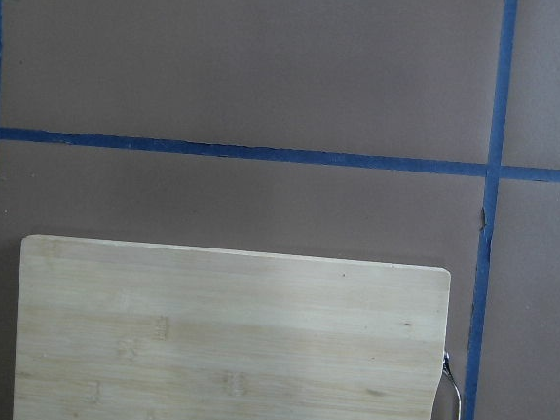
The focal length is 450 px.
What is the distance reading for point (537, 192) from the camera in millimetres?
351

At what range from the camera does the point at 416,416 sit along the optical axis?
1.141ft

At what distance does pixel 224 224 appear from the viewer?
36.5 cm

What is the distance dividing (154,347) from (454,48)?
13.10 inches

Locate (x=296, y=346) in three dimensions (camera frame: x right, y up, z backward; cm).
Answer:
(1.3, -10.6, -35.0)

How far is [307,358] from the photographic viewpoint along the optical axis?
0.350m

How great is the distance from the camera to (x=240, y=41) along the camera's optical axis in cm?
35.9

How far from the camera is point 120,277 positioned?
35.6 centimetres

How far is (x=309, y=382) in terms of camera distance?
0.350 metres

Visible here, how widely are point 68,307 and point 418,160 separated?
0.300 m

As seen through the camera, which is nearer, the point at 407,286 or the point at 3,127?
the point at 407,286

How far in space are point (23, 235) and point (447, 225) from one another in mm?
346

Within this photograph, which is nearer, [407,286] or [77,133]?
[407,286]

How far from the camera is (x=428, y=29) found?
13.76 inches

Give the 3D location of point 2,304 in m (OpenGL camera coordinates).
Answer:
(-0.231, -0.079, -0.379)

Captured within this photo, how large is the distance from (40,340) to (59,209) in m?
0.105

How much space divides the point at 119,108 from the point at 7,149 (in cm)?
10.0

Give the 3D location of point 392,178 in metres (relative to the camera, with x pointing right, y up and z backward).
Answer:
(0.090, 0.025, -0.356)

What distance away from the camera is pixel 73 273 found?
35.7 cm

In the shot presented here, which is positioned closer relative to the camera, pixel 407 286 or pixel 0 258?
pixel 407 286

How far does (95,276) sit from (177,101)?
0.501 feet
